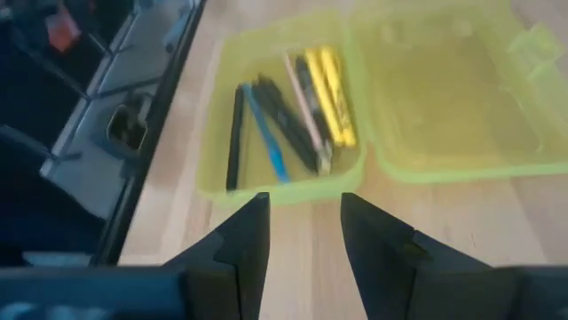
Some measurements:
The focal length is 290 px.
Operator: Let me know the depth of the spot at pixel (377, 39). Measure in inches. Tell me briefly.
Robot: Approximately 12 in.
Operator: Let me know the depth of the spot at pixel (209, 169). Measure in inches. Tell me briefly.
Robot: Approximately 10 in.
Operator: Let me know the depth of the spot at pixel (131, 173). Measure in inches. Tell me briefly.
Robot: Approximately 12 in.
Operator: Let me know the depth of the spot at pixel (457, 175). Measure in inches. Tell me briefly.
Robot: Approximately 8 in.
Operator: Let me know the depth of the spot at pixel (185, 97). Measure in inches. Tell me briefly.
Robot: Approximately 15 in.
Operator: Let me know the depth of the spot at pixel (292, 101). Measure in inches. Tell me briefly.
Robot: Approximately 12 in.
